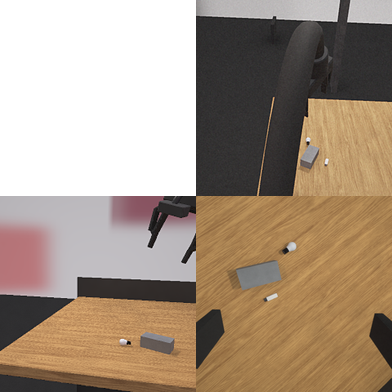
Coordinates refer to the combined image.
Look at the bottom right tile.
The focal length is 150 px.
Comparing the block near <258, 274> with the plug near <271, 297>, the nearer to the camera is the block.
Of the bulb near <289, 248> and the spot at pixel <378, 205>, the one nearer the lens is the bulb near <289, 248>.
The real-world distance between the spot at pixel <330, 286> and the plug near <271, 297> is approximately 16.8 centimeters.
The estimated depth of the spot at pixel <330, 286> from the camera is 42.1 centimeters.
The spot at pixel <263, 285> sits 35.8 centimeters from the camera.
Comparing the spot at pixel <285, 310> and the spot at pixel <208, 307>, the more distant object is the spot at pixel <285, 310>.
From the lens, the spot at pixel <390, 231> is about 44.1 centimeters away.
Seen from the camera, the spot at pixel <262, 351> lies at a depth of 40.0 centimeters.
